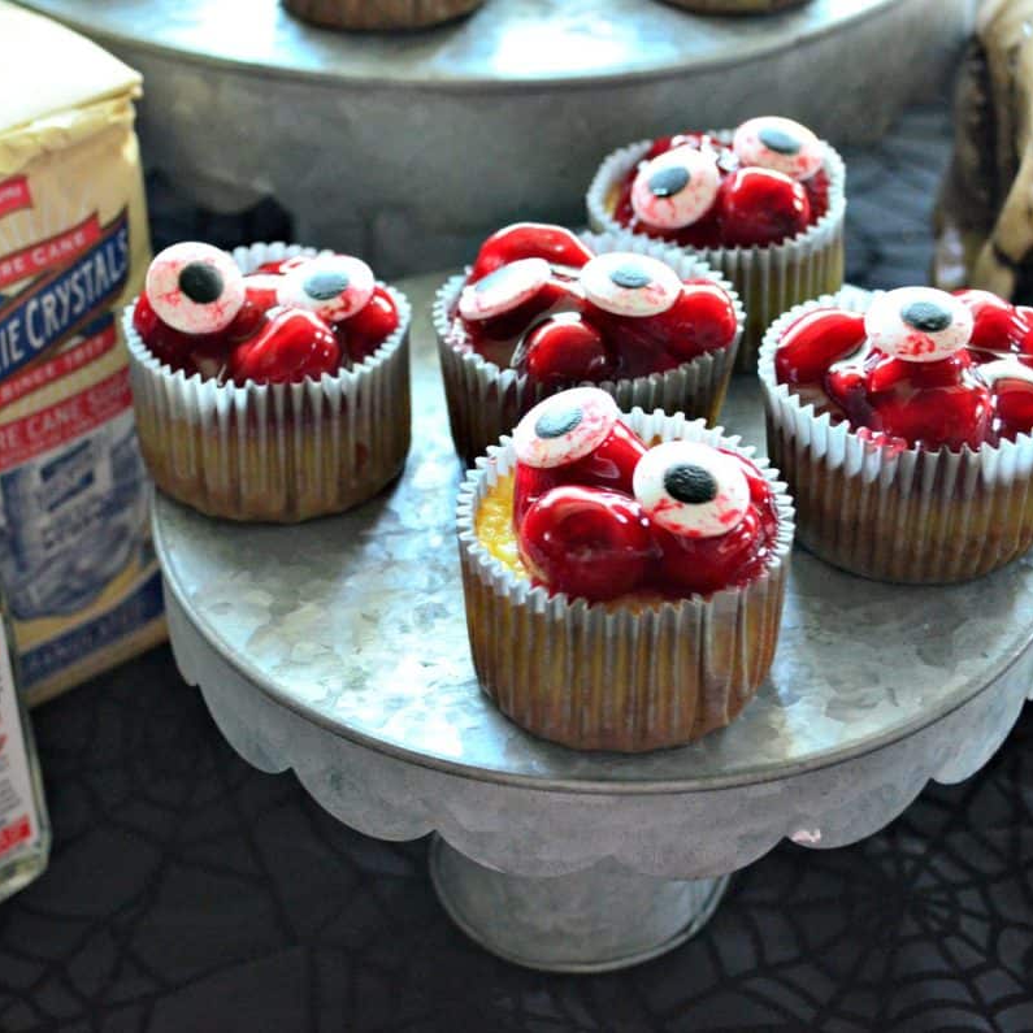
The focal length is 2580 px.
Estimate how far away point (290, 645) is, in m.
0.575
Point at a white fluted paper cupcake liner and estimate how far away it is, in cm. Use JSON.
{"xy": [619, 639], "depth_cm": 53.2}
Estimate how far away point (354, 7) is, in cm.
72.4
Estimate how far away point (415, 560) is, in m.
0.602
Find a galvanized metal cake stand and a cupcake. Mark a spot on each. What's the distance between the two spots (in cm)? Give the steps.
Galvanized metal cake stand: at (542, 808), depth ≈ 54.6 cm
Cupcake: at (620, 574), depth ≈ 53.0 cm
Difference in the image plane ≈ 5.2 cm
Depth difference = 54.6 - 53.0 = 1.6 cm
Straight-line distance = sqrt(difference in the image plane^2 + depth difference^2) = sqrt(5.2^2 + 1.6^2) = 5.4 cm
